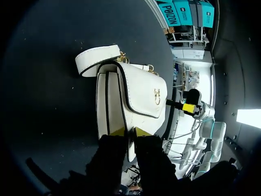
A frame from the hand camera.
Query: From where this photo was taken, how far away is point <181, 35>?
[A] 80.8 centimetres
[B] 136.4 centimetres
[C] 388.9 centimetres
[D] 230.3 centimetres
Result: [D]
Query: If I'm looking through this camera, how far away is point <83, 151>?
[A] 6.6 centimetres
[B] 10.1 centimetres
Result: [B]
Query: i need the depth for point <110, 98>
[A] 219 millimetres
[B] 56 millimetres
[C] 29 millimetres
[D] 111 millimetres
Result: [D]
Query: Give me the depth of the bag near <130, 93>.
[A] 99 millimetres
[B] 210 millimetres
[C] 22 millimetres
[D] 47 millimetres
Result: [A]
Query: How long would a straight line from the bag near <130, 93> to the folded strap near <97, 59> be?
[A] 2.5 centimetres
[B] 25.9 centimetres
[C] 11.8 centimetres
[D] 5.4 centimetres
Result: [D]
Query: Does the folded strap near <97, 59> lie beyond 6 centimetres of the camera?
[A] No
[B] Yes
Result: [B]
